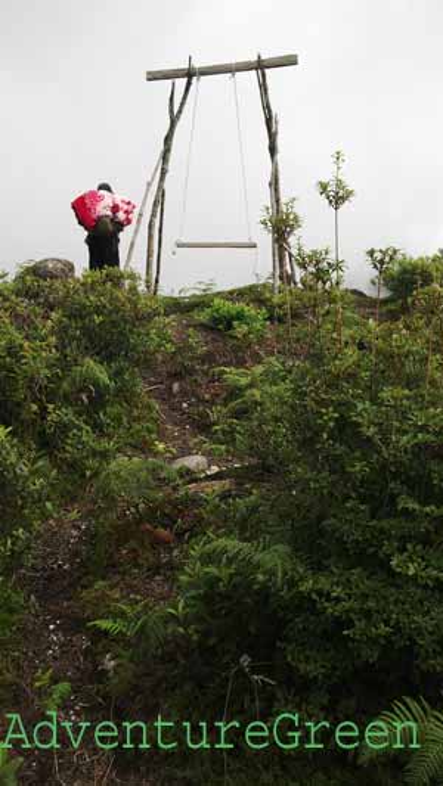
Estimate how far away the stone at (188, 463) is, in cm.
762.5
